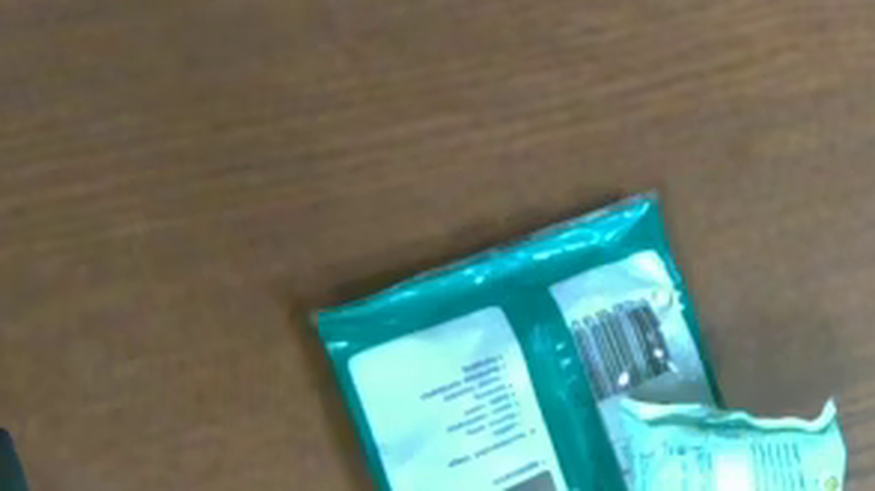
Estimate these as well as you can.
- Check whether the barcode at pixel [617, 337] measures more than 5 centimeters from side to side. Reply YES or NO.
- NO
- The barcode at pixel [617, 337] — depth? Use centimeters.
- about 36.7 centimeters
